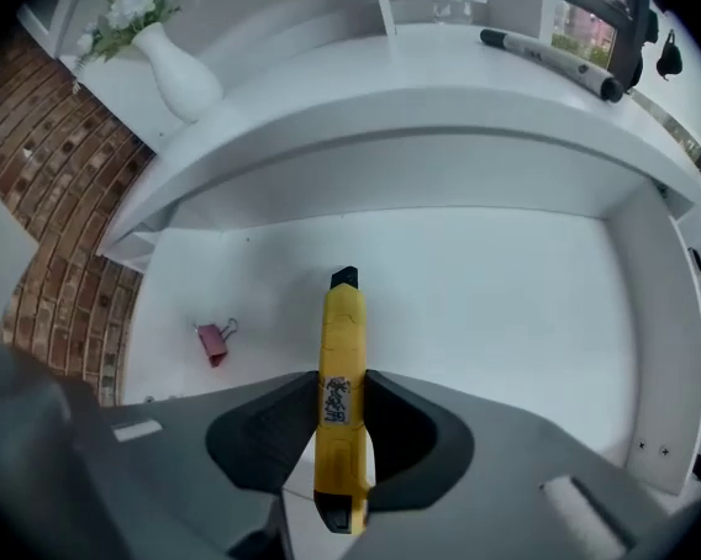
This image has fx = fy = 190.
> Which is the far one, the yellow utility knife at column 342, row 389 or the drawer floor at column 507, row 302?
the drawer floor
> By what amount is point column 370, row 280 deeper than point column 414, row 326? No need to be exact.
around 2 cm
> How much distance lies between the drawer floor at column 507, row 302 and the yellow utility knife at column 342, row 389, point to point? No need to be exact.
around 14 cm
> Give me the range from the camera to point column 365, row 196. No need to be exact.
around 17 cm
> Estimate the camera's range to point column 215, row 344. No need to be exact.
around 17 cm
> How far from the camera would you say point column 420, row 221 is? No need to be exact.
around 17 cm
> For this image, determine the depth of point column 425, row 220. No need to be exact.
around 17 cm
